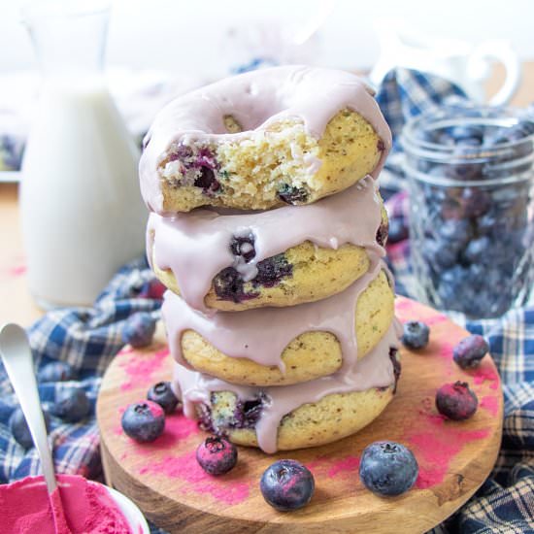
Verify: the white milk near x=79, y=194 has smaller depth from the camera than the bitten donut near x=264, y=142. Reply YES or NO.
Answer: NO
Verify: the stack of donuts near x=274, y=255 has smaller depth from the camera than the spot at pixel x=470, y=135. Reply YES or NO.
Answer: YES
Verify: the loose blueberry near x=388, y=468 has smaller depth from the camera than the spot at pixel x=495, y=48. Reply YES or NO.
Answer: YES
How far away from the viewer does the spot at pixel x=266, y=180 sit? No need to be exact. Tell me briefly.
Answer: In this image, the depth of the spot at pixel x=266, y=180 is roughly 34cm.
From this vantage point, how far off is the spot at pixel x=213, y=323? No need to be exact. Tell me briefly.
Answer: The depth of the spot at pixel x=213, y=323 is 36cm.
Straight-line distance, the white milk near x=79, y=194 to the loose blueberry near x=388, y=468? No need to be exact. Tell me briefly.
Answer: The 3D distance between the white milk near x=79, y=194 and the loose blueberry near x=388, y=468 comes to 23cm.
